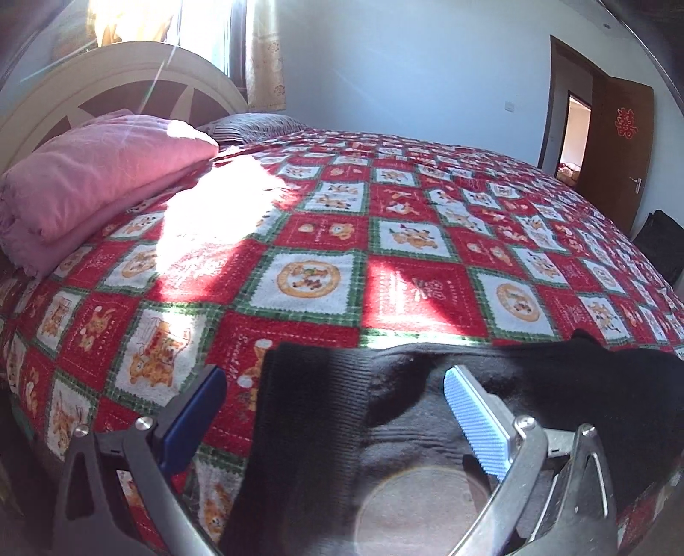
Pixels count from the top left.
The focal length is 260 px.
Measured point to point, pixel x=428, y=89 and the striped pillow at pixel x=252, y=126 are 1.65 metres apart.
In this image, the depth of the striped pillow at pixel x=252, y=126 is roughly 0.90 metres.
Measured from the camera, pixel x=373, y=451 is 0.11 metres away.
